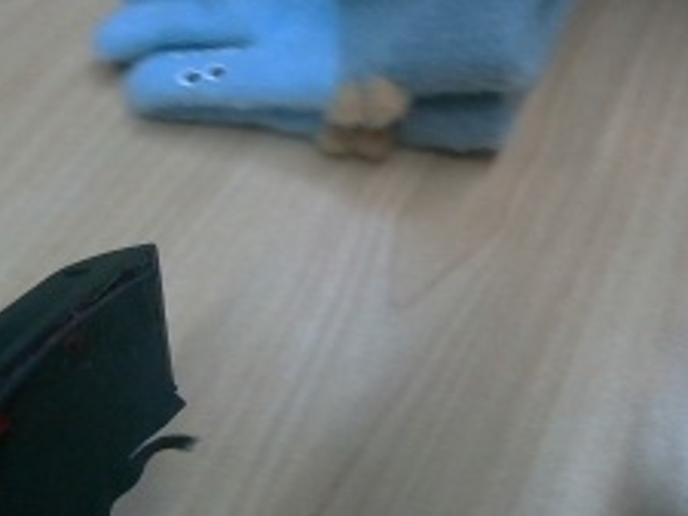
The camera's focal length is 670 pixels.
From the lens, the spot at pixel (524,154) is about 163 mm away.
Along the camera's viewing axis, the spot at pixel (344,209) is 158 mm out.
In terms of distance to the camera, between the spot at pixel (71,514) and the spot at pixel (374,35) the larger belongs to the spot at pixel (374,35).
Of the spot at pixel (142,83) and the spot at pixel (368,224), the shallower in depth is the spot at pixel (368,224).
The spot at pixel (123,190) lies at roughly 171 mm from the camera.
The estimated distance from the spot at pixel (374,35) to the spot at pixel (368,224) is 46 mm.
